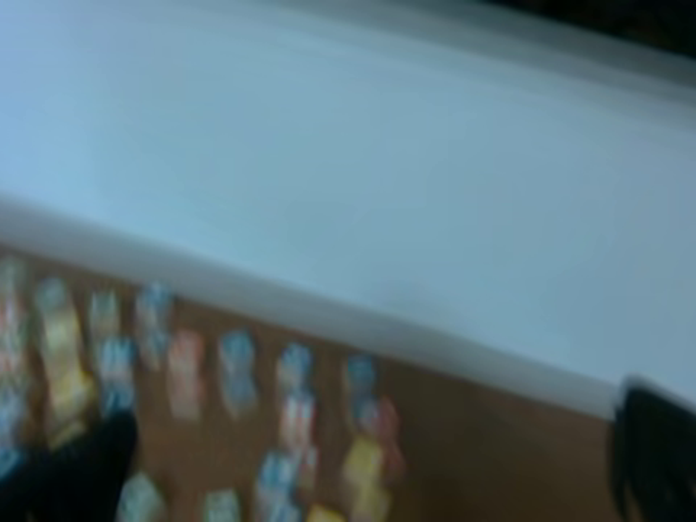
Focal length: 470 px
From the viewpoint of this photo, point (100, 206) is 621 mm away.
Measured from the camera, point (212, 68) is 469 mm away.
A straight line from point (67, 132) to point (3, 150) would be 110 mm long.
